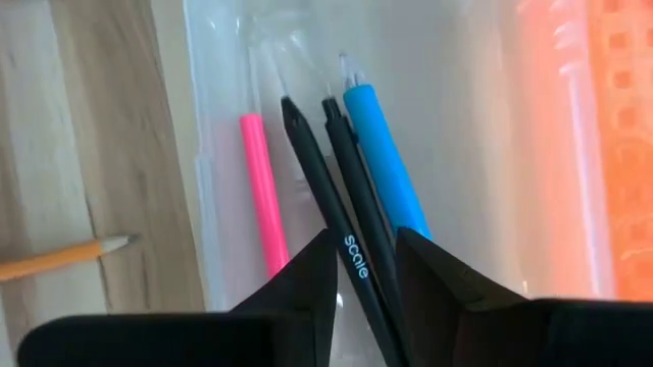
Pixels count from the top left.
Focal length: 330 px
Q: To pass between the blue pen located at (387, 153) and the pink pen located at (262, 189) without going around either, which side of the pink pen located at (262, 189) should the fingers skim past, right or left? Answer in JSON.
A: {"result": "right"}
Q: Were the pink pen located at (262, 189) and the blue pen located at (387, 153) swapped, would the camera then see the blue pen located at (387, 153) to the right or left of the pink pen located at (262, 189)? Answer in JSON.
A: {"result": "left"}
